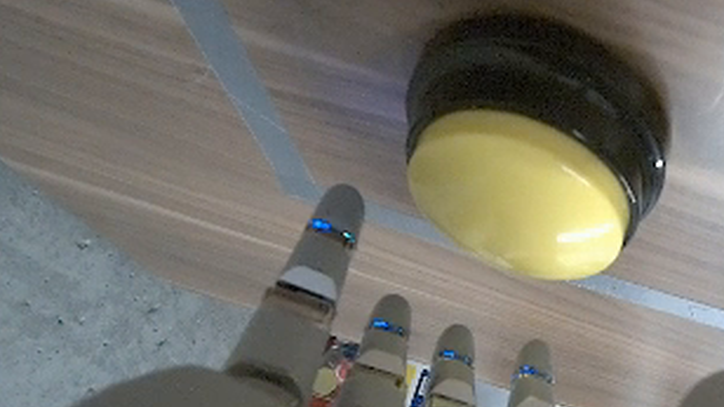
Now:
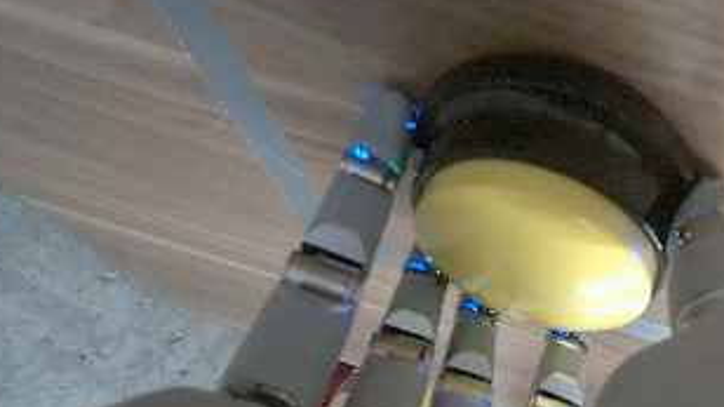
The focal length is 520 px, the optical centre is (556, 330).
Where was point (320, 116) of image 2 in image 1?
[301, 70]
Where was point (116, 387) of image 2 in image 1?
[93, 354]
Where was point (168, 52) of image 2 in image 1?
[155, 6]
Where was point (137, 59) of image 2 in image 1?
[125, 13]
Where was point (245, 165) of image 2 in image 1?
[227, 121]
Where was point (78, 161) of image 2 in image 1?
[60, 118]
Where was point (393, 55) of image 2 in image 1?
[372, 12]
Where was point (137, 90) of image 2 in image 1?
[123, 44]
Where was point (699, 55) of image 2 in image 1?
[638, 12]
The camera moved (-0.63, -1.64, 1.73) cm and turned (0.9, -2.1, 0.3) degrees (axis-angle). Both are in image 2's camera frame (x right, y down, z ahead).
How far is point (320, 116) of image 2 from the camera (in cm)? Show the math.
Match in image 1: (301, 70)
Lens distortion: small, but non-square pixels can throw off triangulation
Depth ≈ 17.2 cm
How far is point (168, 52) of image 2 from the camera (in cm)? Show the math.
Match in image 1: (155, 6)
Lens distortion: small, but non-square pixels can throw off triangulation
Depth ≈ 16.6 cm
